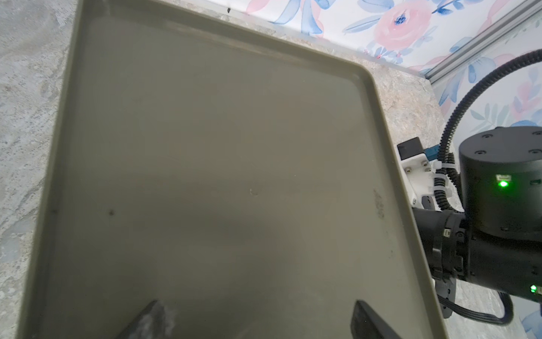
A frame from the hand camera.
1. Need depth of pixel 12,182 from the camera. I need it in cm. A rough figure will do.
24
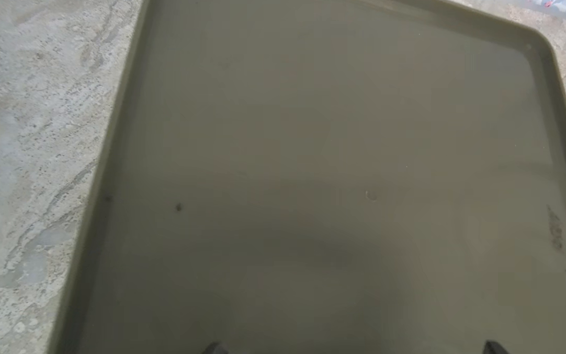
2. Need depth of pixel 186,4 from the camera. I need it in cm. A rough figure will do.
14
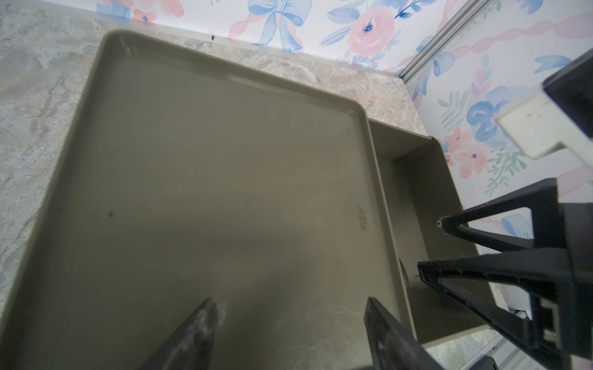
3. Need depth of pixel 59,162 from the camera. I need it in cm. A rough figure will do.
10
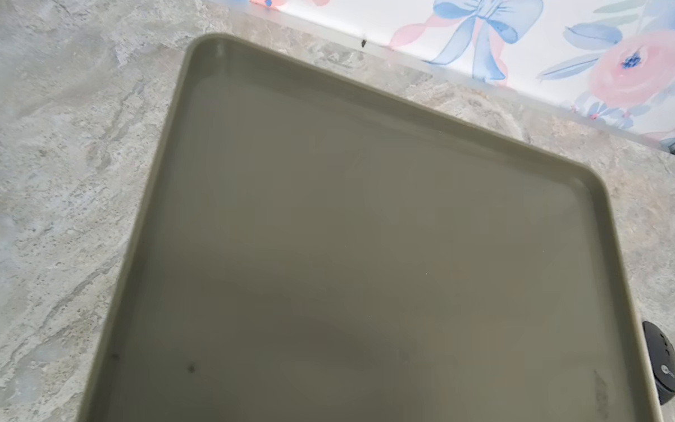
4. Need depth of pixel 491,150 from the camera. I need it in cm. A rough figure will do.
18
